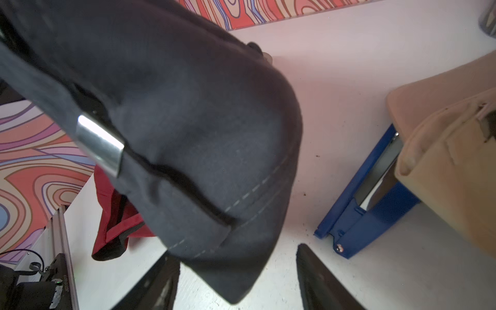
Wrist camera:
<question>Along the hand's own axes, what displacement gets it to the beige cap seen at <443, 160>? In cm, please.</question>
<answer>right: 12.8, up: 3.6, forward: 3.5</answer>
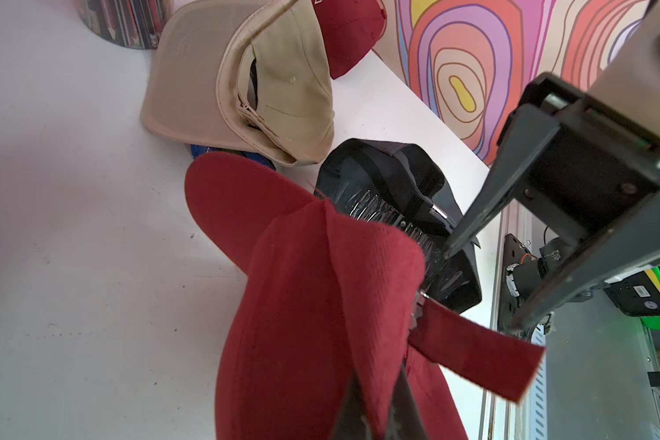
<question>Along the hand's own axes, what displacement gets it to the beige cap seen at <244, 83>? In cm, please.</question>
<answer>left: 14.7, up: 4.0, forward: 28.8</answer>
